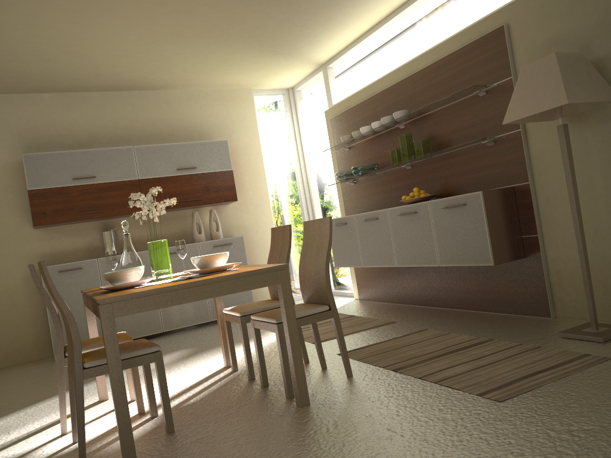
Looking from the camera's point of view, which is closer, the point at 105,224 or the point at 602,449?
the point at 602,449

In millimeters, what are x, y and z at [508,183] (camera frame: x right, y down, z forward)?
(1604, -360, 4176)

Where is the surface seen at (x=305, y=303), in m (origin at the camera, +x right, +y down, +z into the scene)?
(0.00, 0.49, 3.48)

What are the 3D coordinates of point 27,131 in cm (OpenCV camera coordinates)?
(-315, -110, 599)

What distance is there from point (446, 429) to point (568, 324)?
1906mm

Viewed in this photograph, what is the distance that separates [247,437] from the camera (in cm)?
259

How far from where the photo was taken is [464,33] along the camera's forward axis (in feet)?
14.5

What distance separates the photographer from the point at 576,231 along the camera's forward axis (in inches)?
133

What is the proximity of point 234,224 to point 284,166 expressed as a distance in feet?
3.83

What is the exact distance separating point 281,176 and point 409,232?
3010 millimetres

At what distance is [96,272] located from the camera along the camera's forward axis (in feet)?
19.3

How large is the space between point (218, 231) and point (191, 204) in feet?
1.64

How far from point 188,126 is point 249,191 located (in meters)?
1.15

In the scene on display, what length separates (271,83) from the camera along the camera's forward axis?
7.19 metres

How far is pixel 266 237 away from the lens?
7164mm

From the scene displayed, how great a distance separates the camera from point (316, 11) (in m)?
5.04

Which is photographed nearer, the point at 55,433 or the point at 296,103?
the point at 55,433

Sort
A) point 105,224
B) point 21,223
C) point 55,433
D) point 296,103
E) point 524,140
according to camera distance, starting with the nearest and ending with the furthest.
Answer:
point 55,433 < point 524,140 < point 21,223 < point 105,224 < point 296,103

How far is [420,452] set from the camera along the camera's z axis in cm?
213

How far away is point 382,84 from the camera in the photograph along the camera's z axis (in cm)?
551

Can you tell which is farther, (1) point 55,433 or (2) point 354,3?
(2) point 354,3

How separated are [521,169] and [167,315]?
13.7 feet

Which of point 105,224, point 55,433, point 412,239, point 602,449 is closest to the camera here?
point 602,449
